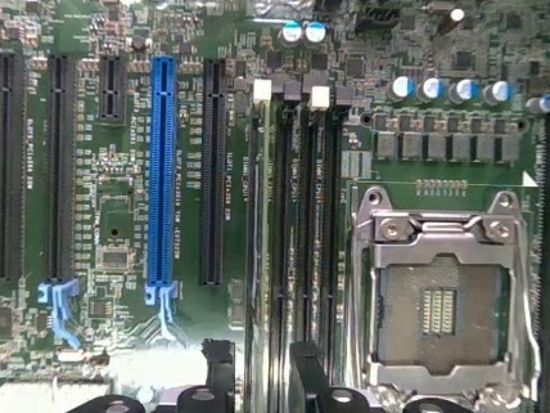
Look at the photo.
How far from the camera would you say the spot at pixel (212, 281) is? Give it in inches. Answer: 8.0 in
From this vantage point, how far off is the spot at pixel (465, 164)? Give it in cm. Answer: 21.8 cm
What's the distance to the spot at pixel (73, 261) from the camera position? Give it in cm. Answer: 20.3 cm
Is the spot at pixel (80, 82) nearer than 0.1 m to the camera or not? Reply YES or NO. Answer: NO
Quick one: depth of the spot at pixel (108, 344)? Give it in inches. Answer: 8.1 in
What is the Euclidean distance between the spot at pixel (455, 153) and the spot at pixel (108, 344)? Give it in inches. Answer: 6.4 in
